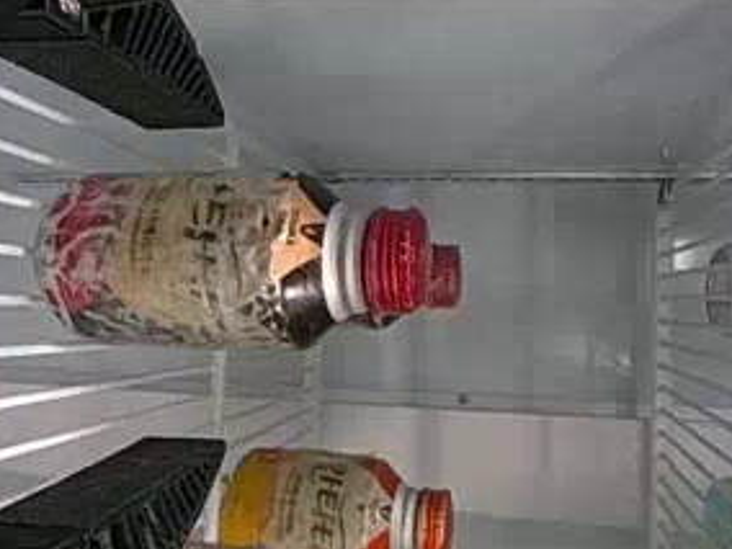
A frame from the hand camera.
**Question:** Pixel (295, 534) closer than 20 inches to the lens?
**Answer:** Yes

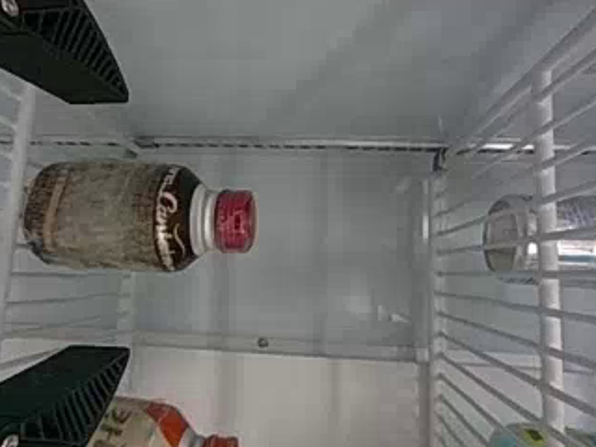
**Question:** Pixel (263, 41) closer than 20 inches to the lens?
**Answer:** Yes

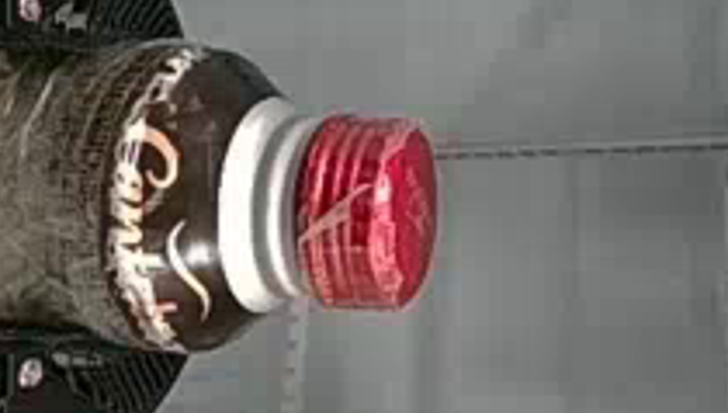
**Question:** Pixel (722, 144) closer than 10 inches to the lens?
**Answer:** No

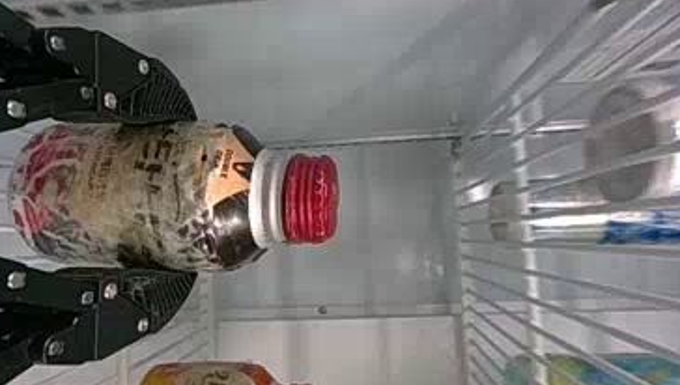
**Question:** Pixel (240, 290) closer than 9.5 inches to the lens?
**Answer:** No

